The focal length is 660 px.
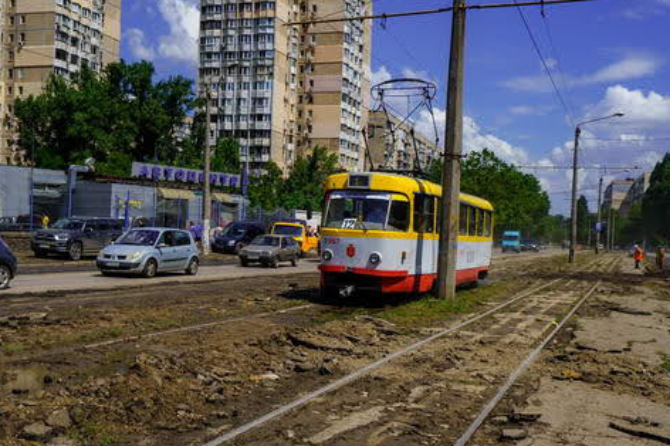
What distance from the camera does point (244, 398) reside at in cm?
710

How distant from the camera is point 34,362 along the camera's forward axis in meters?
7.89

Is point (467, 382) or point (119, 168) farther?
point (119, 168)

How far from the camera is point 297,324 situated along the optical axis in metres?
12.7

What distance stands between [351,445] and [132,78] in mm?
67365

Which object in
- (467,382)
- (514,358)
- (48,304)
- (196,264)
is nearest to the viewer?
(467,382)

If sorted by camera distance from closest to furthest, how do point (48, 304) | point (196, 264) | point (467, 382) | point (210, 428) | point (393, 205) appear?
point (210, 428) < point (467, 382) < point (48, 304) < point (393, 205) < point (196, 264)

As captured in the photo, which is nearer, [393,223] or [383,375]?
[383,375]

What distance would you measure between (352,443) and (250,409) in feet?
4.40

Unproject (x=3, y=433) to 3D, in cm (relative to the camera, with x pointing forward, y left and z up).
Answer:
(520, 275, -175)

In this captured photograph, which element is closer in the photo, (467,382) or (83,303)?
(467,382)

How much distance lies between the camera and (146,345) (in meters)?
9.50

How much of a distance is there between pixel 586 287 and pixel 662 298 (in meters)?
3.97

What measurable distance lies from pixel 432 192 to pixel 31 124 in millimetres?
60780

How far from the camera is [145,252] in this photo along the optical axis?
71.1 feet

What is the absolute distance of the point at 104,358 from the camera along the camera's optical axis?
27.6 ft

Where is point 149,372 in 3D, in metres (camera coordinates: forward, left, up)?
(7.27, 2.09, -1.69)

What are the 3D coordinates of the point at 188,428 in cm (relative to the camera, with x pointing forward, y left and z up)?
(588, 134, -187)

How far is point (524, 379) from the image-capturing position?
353 inches

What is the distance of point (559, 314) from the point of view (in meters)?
16.9

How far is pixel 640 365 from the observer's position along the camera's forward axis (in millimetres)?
10410

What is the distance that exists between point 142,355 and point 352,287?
8288 mm

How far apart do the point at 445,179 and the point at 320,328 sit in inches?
268
